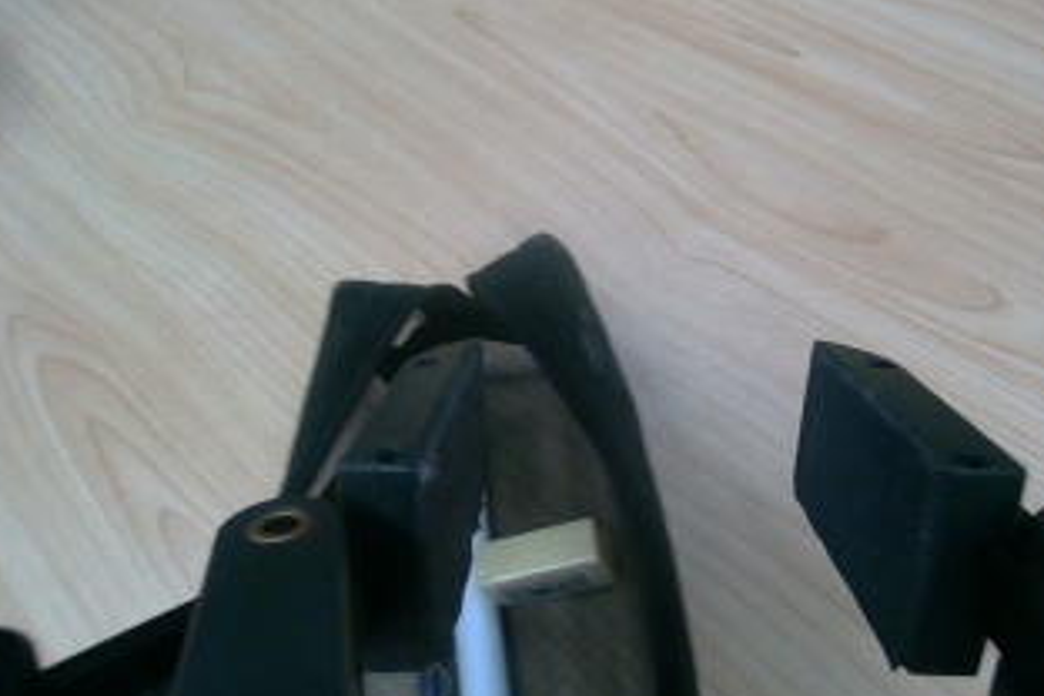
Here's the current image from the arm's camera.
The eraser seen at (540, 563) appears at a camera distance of 18.4 cm.
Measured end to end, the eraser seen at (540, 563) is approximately 3.3 cm.
